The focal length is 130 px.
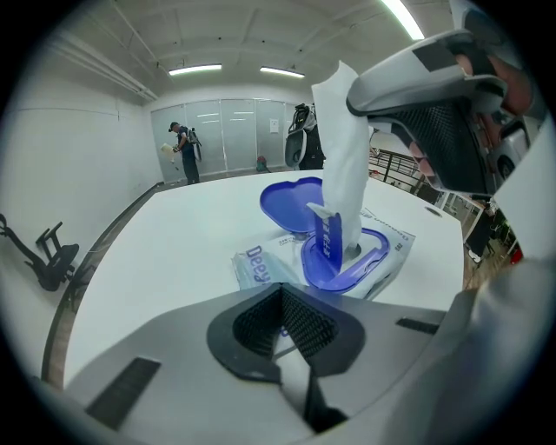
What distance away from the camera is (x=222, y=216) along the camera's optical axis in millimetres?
226

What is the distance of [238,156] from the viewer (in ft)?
13.139

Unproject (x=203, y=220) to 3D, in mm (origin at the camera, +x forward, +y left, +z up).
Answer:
(216, 134, 3)

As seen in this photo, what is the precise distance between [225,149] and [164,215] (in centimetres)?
445.9

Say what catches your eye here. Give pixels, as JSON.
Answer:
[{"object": "wet-wipe pack", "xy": [258, 262]}]

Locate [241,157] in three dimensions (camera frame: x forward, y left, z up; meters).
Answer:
(4.067, 1.263, 2.169)

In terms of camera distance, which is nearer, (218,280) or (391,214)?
(218,280)

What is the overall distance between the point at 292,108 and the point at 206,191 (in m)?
5.223

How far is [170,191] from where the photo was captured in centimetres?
35.2

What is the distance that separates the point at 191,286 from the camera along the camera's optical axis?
0.111 m

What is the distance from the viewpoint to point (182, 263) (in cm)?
13.4

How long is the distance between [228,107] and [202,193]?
4.598 metres

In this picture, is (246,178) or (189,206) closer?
(189,206)

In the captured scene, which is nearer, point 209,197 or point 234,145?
point 209,197

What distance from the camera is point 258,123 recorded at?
3.681m

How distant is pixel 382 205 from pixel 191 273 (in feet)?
1.318

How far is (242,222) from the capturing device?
0.212 metres

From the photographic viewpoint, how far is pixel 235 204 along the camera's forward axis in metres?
0.269
